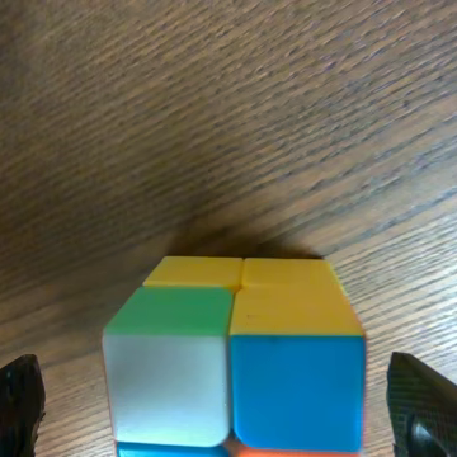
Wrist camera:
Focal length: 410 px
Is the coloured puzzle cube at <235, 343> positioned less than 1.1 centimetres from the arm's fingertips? No.
